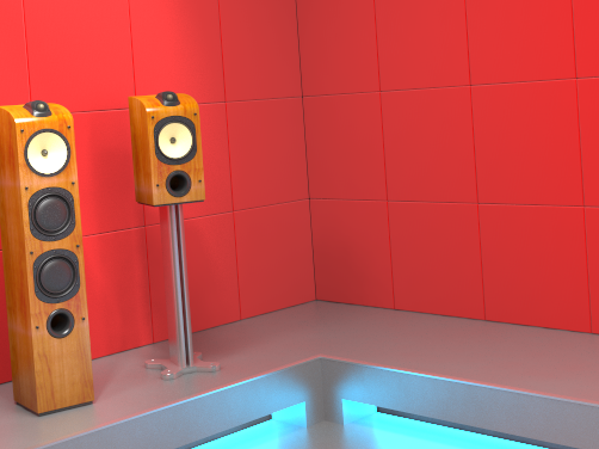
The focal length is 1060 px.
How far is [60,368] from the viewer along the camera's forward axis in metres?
3.62

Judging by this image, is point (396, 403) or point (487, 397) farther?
point (396, 403)

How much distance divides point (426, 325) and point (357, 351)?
49 cm

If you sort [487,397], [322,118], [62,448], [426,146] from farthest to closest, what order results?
[322,118], [426,146], [487,397], [62,448]

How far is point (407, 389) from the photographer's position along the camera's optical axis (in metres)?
3.84

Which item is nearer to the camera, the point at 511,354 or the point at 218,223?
the point at 511,354

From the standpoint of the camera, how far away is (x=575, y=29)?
404 cm

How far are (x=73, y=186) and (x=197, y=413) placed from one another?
888 mm

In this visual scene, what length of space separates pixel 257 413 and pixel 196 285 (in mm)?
944

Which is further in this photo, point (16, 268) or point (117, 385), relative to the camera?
point (117, 385)

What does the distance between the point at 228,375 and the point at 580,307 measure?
1.41 meters

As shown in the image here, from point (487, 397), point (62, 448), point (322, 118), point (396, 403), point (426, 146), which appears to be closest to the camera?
point (62, 448)

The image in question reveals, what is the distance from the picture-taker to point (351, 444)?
3.87 meters

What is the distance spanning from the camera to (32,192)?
352 centimetres

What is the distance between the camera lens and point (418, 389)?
3.81m

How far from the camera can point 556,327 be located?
4.30 meters

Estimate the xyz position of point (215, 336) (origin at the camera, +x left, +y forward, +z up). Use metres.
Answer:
(0.36, 4.62, -0.48)

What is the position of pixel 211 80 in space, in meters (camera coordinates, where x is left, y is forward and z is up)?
(0.39, 4.72, 0.65)

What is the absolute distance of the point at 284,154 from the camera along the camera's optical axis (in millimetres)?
5058

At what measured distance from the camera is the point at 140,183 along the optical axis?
13.1ft

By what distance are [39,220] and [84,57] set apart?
960 millimetres

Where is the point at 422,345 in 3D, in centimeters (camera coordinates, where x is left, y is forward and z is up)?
(-48, 420, -47)

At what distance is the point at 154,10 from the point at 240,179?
2.90 ft
